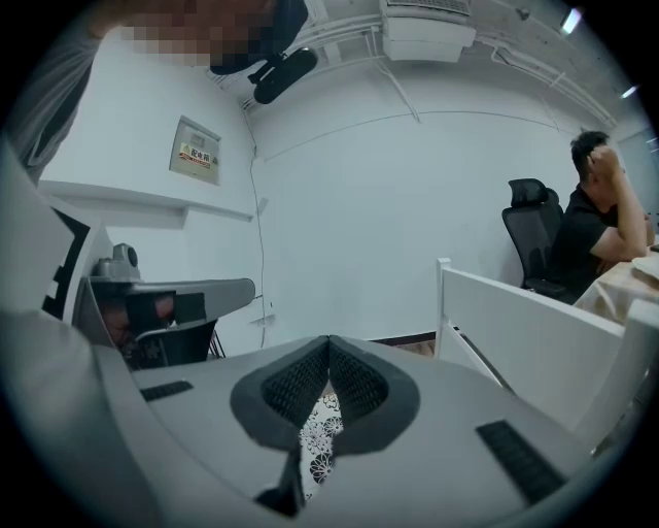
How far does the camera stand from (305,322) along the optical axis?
1426 millimetres

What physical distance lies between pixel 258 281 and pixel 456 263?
5.470 feet

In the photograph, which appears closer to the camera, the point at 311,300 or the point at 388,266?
the point at 388,266

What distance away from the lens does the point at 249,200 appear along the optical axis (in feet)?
4.25

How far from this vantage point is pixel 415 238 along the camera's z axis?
3.596 feet

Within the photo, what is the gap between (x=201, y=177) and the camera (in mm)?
840

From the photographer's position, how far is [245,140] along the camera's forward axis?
1.26 meters

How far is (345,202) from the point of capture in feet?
3.96

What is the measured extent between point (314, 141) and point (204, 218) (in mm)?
1126

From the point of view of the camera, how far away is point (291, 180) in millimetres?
1306

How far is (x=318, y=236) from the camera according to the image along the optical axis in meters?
1.30

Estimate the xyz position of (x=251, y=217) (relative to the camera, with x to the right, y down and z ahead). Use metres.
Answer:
(-0.733, -0.430, 1.339)

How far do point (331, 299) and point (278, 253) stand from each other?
644 millimetres

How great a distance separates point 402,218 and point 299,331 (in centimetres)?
137.9

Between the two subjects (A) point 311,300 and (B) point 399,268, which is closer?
(B) point 399,268

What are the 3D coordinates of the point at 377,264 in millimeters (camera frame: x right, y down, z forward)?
(371, 11, 1197)

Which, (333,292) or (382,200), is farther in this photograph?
(333,292)

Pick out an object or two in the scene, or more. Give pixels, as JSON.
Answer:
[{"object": "cushion", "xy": [320, 434]}]
